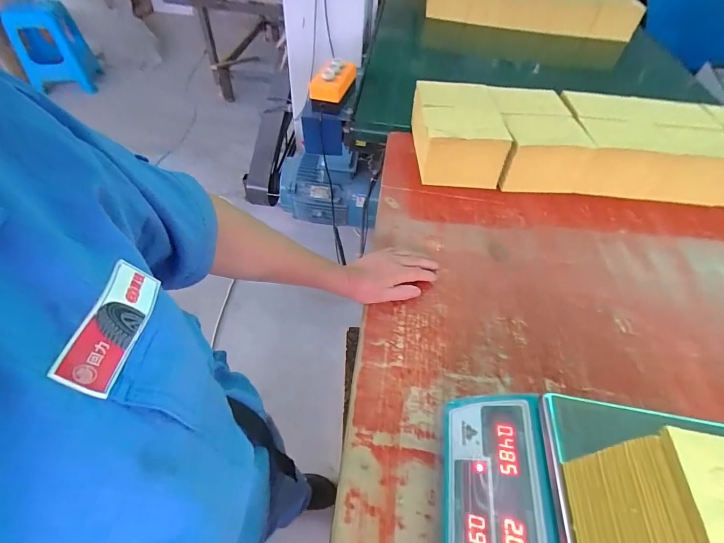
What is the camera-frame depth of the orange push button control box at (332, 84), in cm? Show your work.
Opposite edges: (309, 81), (353, 81)
Actual size across the line of sight ≈ 10.9 cm
Size in pixels = 353 - 309 = 44 px
Focal length ≈ 360 px
Depth = focal length · actual size / size in pixels = 360 · 10.9 / 44 = 89.2 cm
